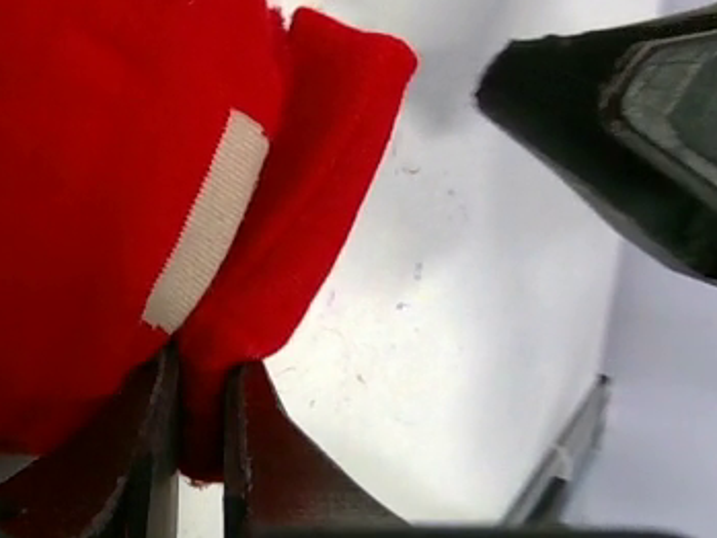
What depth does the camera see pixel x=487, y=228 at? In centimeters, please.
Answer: Roughly 34.0 centimeters.
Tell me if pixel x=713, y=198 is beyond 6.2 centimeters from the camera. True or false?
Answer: True.
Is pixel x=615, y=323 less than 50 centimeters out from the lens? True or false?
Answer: False.
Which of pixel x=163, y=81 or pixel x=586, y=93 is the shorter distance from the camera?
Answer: Pixel x=163, y=81.
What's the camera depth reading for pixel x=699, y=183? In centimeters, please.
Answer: Roughly 13.6 centimeters.
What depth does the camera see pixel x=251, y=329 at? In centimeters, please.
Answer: Roughly 13.4 centimeters.
